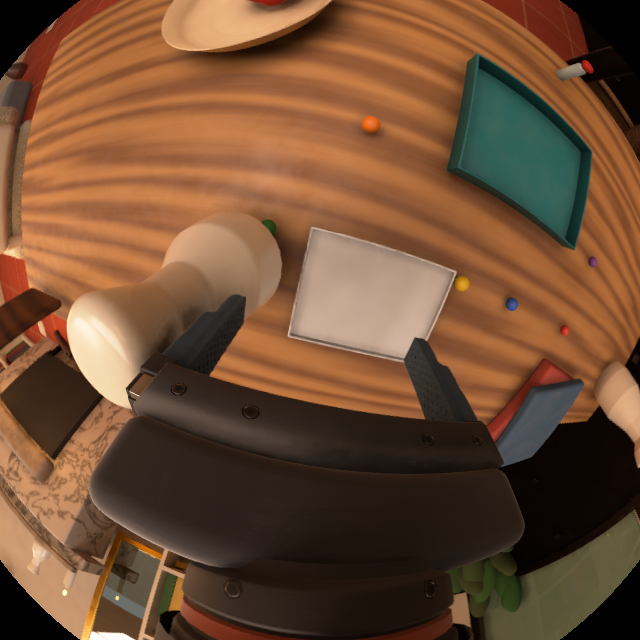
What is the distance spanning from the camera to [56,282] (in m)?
0.29

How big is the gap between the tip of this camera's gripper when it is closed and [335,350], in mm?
175

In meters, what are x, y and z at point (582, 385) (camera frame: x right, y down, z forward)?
(0.557, 0.139, 0.277)

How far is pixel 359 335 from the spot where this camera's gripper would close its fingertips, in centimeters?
16.1

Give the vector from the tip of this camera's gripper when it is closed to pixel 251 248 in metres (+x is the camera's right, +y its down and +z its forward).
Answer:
(-0.058, -0.061, 0.020)

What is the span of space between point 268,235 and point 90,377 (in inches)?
6.97

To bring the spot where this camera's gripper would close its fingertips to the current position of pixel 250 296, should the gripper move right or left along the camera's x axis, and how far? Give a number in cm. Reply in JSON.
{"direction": "left", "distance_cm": 6.0}

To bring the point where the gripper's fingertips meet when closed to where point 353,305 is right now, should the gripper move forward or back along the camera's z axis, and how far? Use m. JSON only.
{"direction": "forward", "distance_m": 0.136}

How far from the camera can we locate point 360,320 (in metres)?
0.30

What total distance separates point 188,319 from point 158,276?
0.103ft

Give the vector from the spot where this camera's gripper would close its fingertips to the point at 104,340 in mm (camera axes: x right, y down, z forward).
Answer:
(-89, 1, -86)

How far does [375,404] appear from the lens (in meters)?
0.37

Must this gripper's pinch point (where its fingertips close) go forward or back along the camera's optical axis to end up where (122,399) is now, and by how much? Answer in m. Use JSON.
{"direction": "back", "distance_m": 0.071}

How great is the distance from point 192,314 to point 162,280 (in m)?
0.03

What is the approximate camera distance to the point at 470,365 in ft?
1.07

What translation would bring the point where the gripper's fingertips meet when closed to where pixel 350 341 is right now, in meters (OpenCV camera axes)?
(0.033, 0.021, 0.159)

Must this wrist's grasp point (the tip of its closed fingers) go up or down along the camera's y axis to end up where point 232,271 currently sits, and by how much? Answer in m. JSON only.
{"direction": "up", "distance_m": 0.040}

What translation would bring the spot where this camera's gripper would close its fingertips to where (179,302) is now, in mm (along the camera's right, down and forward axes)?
(-82, -16, -37)

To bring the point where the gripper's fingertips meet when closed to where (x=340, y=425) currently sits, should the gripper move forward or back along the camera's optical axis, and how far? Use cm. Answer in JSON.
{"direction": "back", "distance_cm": 9.3}

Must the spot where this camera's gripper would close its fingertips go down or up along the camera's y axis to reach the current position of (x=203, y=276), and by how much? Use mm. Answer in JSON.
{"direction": "up", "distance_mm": 35}
